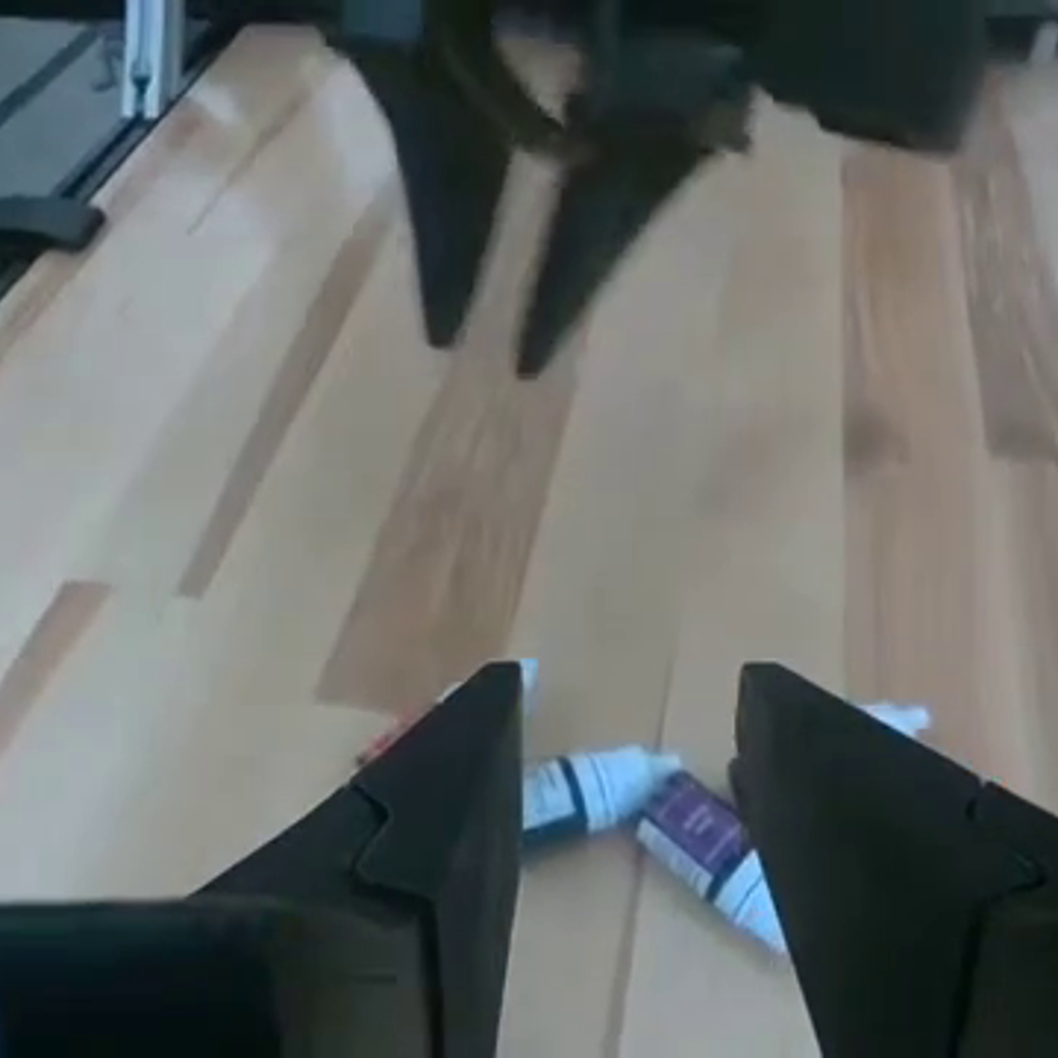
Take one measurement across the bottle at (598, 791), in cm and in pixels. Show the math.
Physical size: about 1.7 cm
Endpoints: (588, 752), (608, 826)
Apparent size = sqrt((608 - 588)^2 + (826 - 752)^2) = 77 px
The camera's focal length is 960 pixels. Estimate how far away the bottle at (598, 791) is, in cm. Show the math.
Depth = focal length * physical size / apparent size = 960 * 1.7 / 77 = 21.2 cm
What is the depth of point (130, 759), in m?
0.24
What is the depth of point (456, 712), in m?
0.09
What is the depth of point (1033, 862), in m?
0.06
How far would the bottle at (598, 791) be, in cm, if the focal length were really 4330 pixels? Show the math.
Depth = focal length * physical size / apparent size = 4330 * 1.7 / 77 = 95.6 cm
